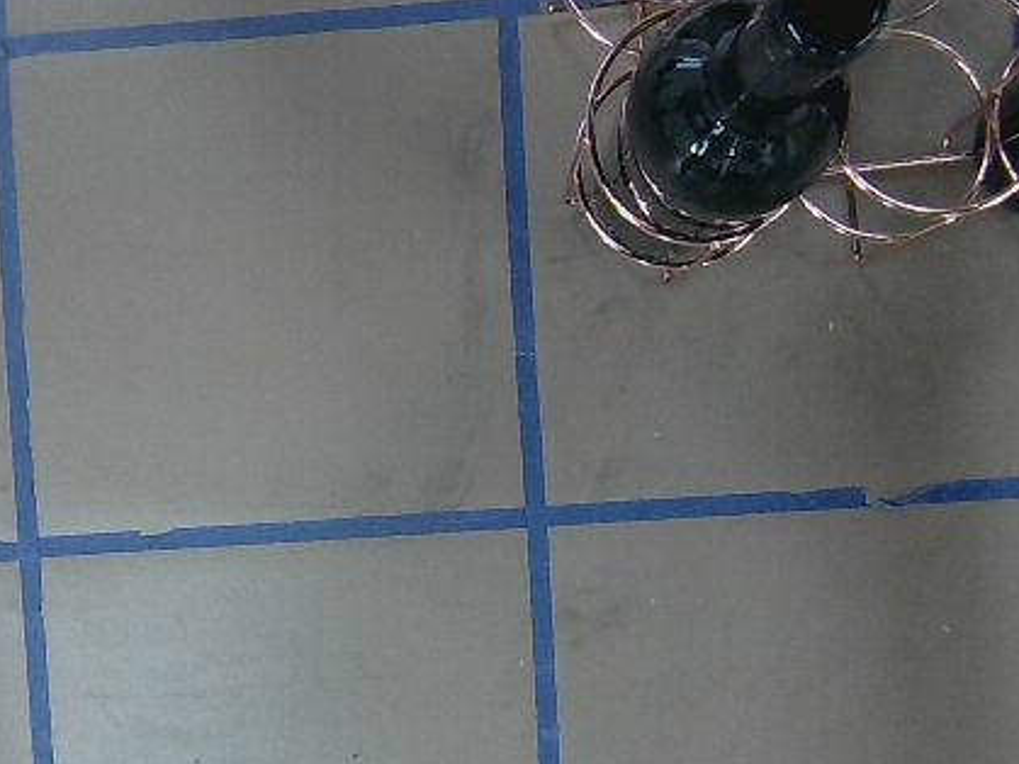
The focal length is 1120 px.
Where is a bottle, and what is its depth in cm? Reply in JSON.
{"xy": [740, 100], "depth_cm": 33.4}
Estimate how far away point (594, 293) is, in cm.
52.7
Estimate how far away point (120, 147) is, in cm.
53.3
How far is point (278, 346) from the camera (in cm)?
53.4
